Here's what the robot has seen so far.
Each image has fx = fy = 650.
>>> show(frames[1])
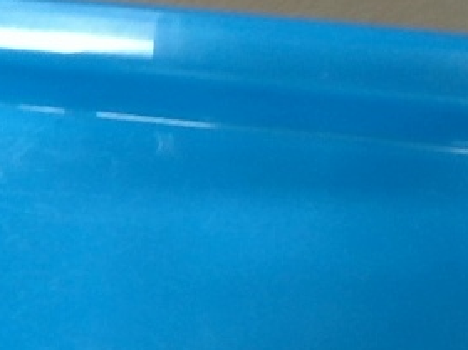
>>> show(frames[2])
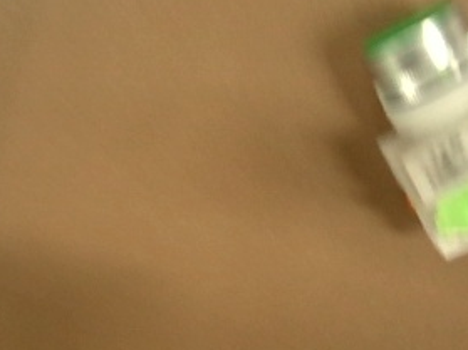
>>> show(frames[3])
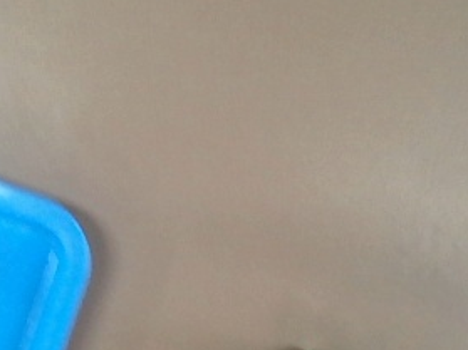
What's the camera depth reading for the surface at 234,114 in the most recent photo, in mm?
~402 mm

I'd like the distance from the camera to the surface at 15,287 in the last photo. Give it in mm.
~389 mm

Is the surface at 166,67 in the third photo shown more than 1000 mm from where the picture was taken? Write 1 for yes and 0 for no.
0

